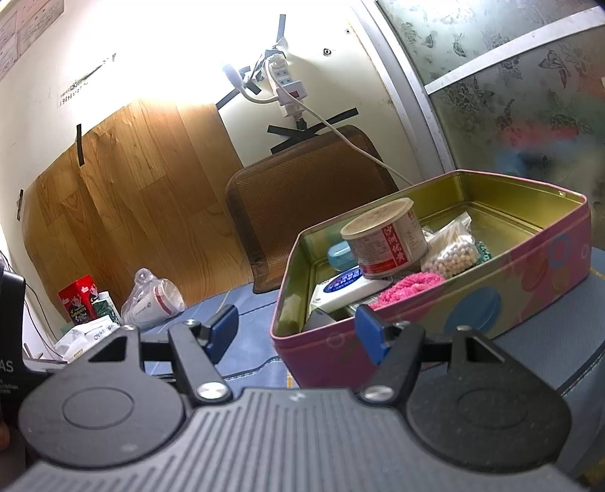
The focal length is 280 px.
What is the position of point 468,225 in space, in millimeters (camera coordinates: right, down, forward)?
(198, -12, 278)

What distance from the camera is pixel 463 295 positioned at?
0.527 feet

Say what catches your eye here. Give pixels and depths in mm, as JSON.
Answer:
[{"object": "white packet", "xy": [348, 287], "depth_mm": 312}, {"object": "fluffy pink scrunchie", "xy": [411, 285], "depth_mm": 212}]

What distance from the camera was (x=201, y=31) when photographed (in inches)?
22.88

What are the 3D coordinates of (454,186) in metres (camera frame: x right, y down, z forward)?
(0.288, -0.091, 0.445)

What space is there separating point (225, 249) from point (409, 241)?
20.23 inches

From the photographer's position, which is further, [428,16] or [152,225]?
[152,225]

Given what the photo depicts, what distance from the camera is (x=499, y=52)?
29.6 centimetres

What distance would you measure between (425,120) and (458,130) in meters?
0.117

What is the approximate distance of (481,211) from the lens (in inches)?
15.07

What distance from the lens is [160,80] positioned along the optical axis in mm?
592

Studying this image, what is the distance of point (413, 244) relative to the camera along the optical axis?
0.886ft

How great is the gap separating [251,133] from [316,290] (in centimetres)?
46.2

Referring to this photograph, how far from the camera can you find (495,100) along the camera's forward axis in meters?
0.372

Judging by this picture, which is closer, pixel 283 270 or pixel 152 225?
pixel 283 270

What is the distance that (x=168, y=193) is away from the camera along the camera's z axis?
64.7 centimetres

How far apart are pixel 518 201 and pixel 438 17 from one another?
0.411 m
